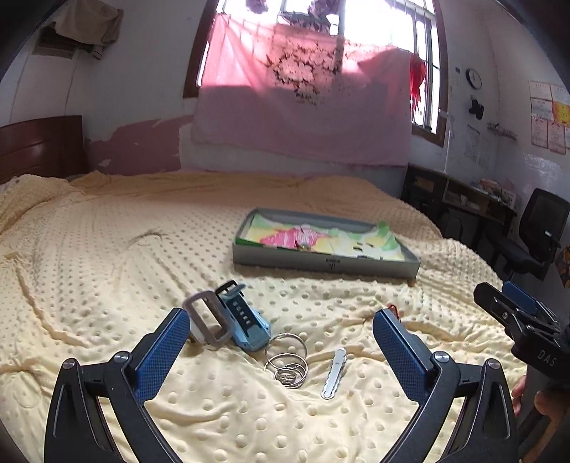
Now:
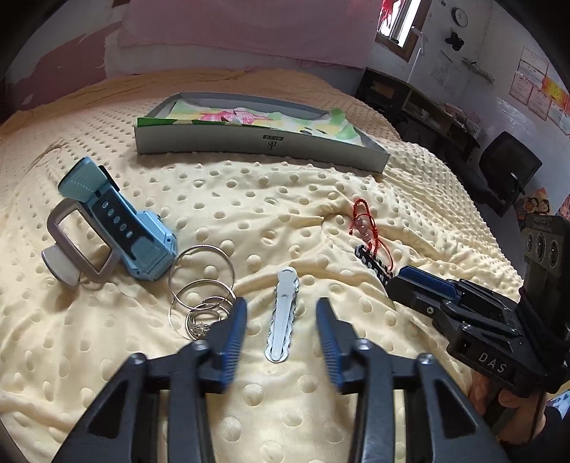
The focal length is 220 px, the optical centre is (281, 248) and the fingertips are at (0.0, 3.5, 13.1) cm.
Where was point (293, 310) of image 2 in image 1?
[341, 372]
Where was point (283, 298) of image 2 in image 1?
[336, 364]
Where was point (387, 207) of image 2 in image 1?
[412, 307]
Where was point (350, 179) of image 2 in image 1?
[386, 289]
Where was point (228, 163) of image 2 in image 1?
[302, 280]
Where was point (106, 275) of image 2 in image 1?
[222, 343]
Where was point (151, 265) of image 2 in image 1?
[256, 341]
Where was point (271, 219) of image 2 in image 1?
[331, 320]
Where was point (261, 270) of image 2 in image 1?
[323, 350]
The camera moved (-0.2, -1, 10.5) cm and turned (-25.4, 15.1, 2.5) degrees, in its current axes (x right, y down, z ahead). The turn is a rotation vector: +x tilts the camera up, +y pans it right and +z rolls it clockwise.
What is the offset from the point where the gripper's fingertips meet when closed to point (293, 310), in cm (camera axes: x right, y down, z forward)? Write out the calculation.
In image 1: (341, 372)
Lens distortion: too large to triangulate
Estimated depth ≈ 12.6 cm
Right of the camera = (x - centre x) · depth / focal length = (293 - 281) · 12.6 / 220 = 0.7 cm
Down from the camera = (y - centre y) · depth / focal length = (310 - 248) · 12.6 / 220 = 3.6 cm
From the fingertips = (right, down, depth) - fingertips = (0.7, 3.6, 12.6) - (0.0, 3.5, 13.1) = (0.7, 0.1, -0.5) cm
Between the fingers? yes
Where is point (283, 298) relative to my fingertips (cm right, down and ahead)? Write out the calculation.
In image 1: (336, 364)
Lens distortion: too large to triangulate
Estimated depth ≈ 13.0 cm
Right of the camera = (x - centre x) · depth / focal length = (283 - 281) · 13.0 / 220 = 0.1 cm
Down from the camera = (y - centre y) · depth / focal length = (298 - 248) · 13.0 / 220 = 3.0 cm
From the fingertips = (right, down, depth) - fingertips = (0.1, 3.0, 13.0) - (0.0, 3.5, 13.1) = (0.1, -0.5, -0.1) cm
Between the fingers? yes
